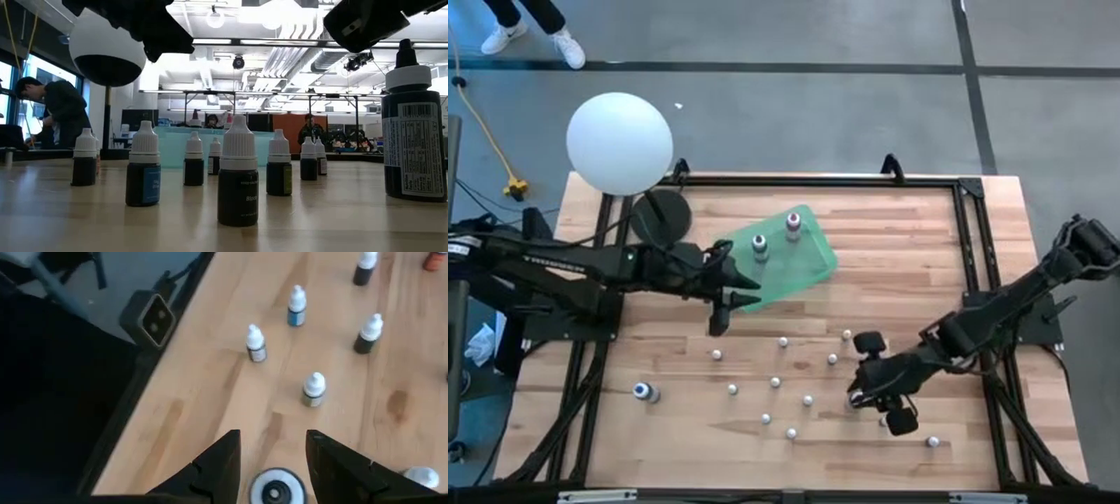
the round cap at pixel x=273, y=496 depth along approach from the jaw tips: 0.078 meters.
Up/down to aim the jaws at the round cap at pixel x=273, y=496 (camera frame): Down.
